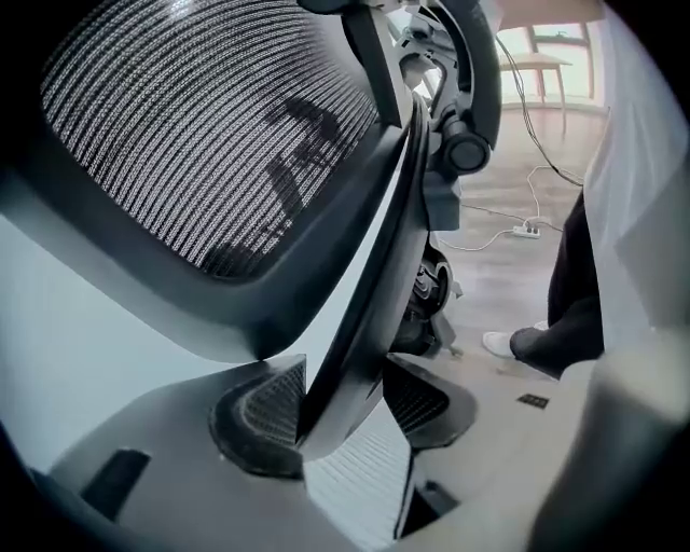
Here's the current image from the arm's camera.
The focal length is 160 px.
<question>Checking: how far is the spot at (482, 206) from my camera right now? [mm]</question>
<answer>1016 millimetres</answer>
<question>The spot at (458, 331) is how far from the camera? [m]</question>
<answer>0.86 metres</answer>
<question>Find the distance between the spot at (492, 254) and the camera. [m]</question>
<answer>0.88 metres</answer>
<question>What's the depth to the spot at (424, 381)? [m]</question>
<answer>0.06 metres</answer>
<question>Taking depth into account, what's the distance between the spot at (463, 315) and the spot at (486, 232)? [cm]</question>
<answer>64 centimetres</answer>
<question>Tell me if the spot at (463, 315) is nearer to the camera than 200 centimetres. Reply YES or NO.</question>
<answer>YES</answer>
